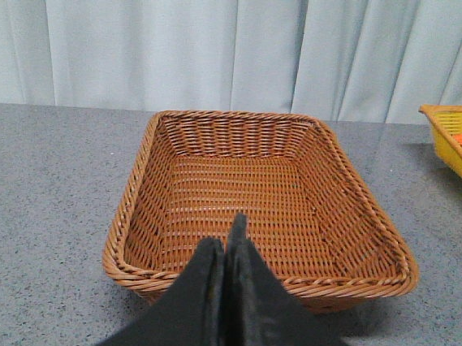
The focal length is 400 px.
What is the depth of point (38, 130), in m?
0.63
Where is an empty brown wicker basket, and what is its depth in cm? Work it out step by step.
Position in the image: (136, 199)
Endpoints: (121, 200), (389, 219)
Size in the image = sqrt((389 - 121)**2 + (219 - 200)**2) = 269 px
Real size ~ 24.2 cm
Depth = focal length * real size / size in the image = 400 * 24.2 / 269 = 36.0 cm
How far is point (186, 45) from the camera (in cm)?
68.9
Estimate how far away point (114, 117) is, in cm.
70.0
